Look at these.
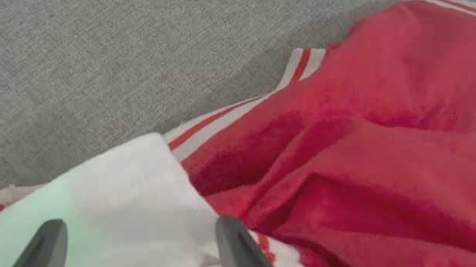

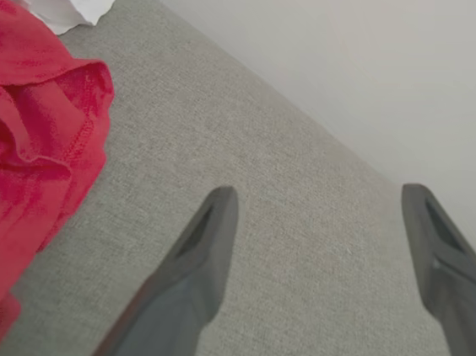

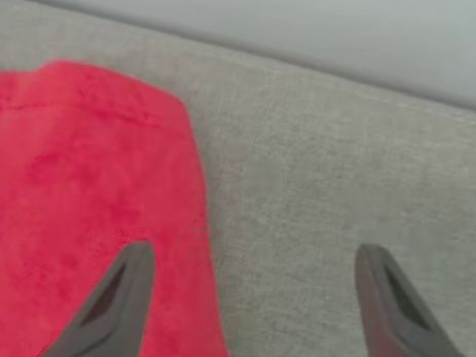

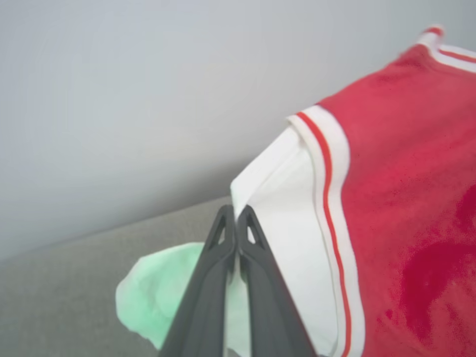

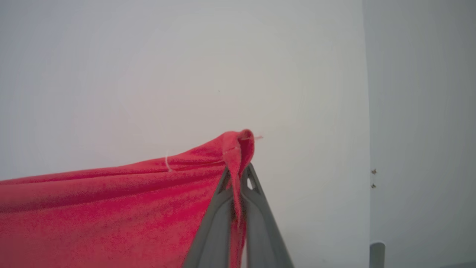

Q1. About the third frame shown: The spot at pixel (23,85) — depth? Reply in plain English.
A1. I'd estimate 9.6 inches.

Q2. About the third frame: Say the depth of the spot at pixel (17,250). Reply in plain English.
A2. That's 8.3 inches.

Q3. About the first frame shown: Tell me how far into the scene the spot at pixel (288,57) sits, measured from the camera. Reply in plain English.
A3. It's 8.1 inches away.

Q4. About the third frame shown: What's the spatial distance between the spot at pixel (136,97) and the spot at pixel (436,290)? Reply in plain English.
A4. Around 6.1 inches.

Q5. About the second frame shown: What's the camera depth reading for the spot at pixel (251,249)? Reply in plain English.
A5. Approximately 10.2 inches.

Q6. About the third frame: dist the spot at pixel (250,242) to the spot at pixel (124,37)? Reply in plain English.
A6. approx 4.7 inches

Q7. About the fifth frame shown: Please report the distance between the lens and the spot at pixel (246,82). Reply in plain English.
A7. Maybe 18.3 inches.

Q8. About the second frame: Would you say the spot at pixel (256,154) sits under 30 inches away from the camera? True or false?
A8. true

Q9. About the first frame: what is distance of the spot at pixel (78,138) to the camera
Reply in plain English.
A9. 5.6 inches or so.

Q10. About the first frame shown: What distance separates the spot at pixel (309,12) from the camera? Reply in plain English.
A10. Its depth is about 8.8 inches.

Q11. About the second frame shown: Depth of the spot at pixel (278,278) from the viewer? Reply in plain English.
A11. I'd say 10.1 inches.

